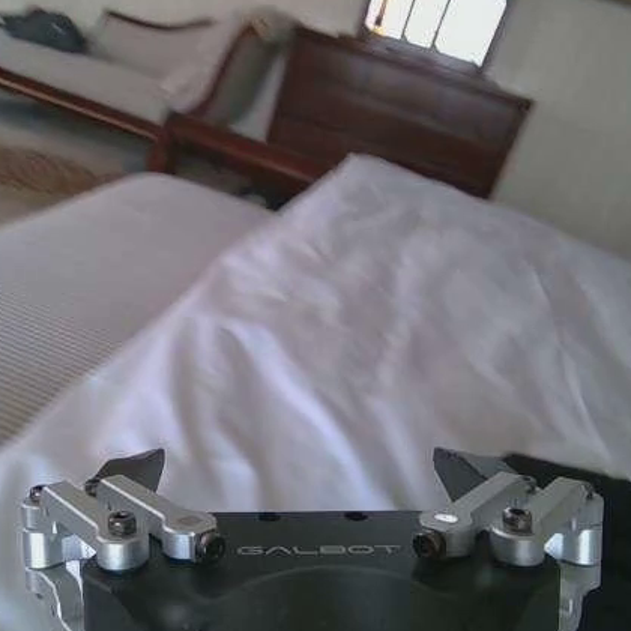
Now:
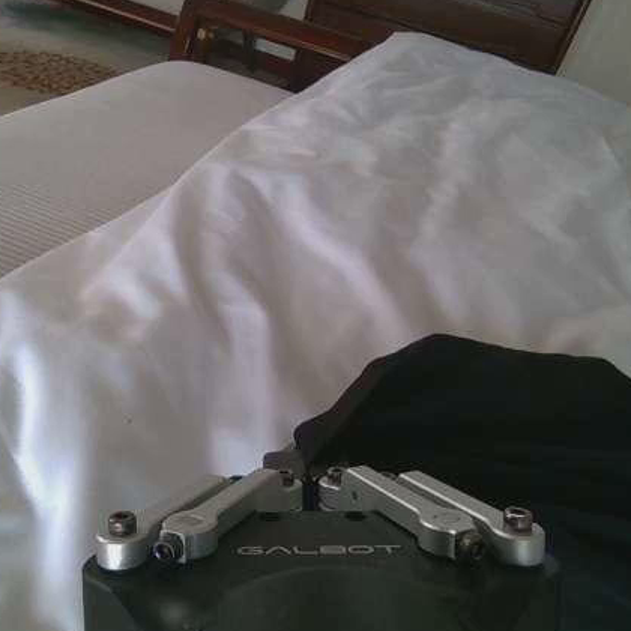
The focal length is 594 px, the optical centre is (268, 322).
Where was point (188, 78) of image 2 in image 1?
[163, 193]
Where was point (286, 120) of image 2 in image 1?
[259, 257]
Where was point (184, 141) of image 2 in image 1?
[161, 259]
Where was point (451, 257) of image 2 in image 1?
[405, 405]
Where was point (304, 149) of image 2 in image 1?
[277, 292]
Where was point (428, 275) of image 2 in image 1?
[387, 424]
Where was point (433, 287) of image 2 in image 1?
[391, 436]
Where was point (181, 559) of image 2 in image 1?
moved
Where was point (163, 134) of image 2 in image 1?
[141, 251]
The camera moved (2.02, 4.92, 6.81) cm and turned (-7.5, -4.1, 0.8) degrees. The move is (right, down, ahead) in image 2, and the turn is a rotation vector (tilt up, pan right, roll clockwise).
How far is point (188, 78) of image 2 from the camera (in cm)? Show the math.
Same point in image 1: (163, 193)
Lens distortion: small
Corrected for the turn = (163, 193) rotated by (7.5, 4.1, -0.8) degrees = (201, 112)
Shift in y = 112 - 78 = 34 px
Pixels from centre = 112 - 322 = -210 px
Depth = (focal length * move down - pixels from centre * move ahead) / shift = (594 * 4.92 - (-210) * 6.81) / 34 = (2922.48 - (-1430.1)) / 34 = 4352.58 / 34 = 128.0 cm
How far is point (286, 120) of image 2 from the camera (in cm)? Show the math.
Same point in image 1: (259, 257)
Lens distortion: small
Corrected for the turn = (259, 257) rotated by (7.5, 4.1, -0.8) degrees = (300, 176)
Shift in y = 176 - 120 = 56 px
Pixels from centre = 176 - 322 = -146 px
Depth = (focal length * move down - pixels from centre * move ahead) / shift = (594 * 4.92 - (-146) * 6.81) / 56 = (2922.48 - (-994.26)) / 56 = 3916.74 / 56 = 69.9 cm
